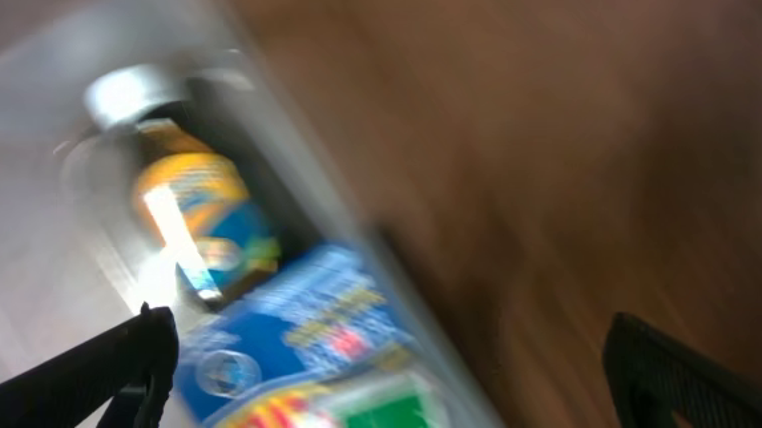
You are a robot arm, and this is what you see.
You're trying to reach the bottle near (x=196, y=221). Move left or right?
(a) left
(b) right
a
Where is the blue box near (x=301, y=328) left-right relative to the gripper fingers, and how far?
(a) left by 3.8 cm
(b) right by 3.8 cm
a
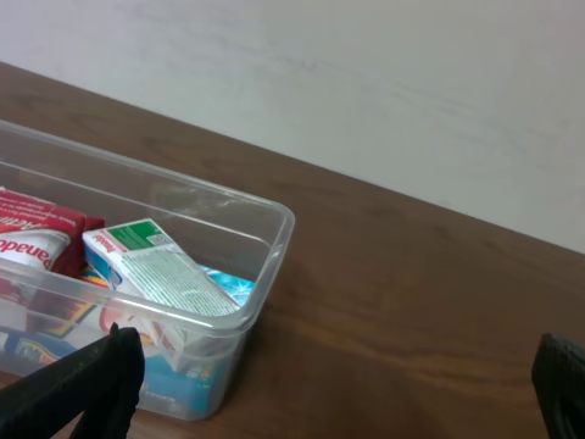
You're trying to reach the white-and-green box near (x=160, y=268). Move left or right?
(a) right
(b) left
b
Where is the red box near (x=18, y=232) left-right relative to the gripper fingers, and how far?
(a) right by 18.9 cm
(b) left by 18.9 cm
b
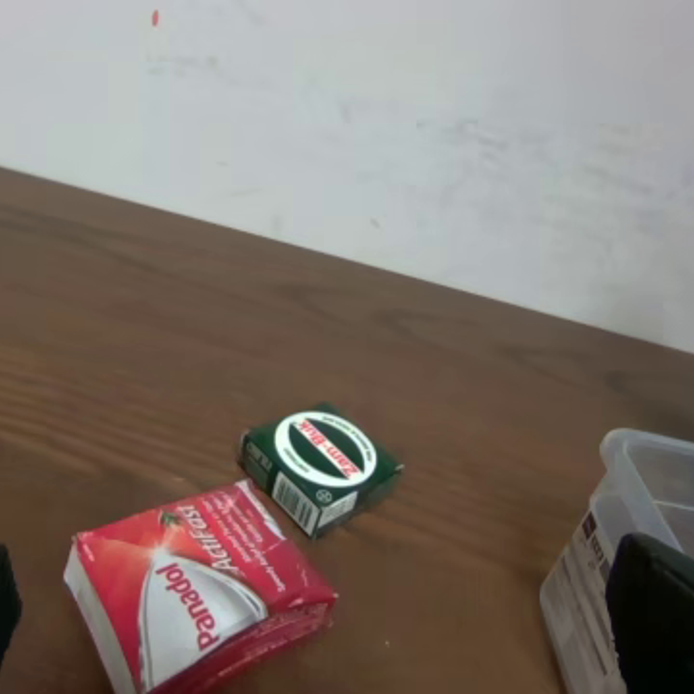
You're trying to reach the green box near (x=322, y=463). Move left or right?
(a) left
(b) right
b
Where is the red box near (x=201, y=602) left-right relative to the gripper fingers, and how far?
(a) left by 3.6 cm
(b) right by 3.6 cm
a
